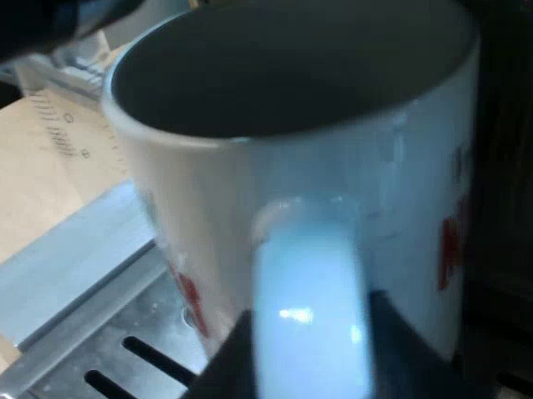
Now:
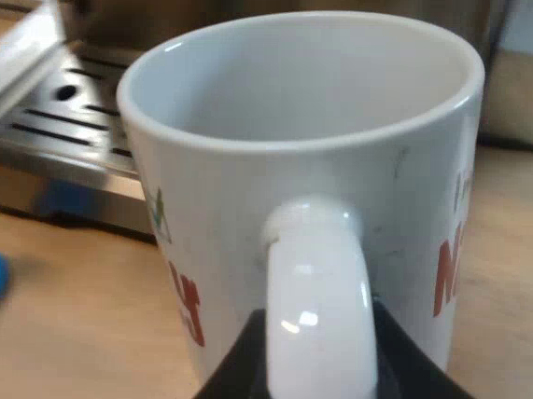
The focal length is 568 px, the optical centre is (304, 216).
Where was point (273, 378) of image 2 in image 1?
moved
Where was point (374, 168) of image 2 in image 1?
moved
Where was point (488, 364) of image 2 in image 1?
out of view
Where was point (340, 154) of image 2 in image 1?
moved
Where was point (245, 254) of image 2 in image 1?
moved
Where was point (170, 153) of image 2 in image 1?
moved
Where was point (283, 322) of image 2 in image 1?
moved
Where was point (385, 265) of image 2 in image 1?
moved
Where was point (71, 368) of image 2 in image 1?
out of view
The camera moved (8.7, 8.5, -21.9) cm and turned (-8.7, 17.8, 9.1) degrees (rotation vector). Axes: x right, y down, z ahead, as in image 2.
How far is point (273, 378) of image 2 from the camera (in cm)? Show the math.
In image 1: it moved, so can't triangulate
Depth by eye ≈ 8.3 cm
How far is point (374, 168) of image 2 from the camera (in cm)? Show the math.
In image 1: it moved, so can't triangulate
Depth by eye ≈ 10.8 cm
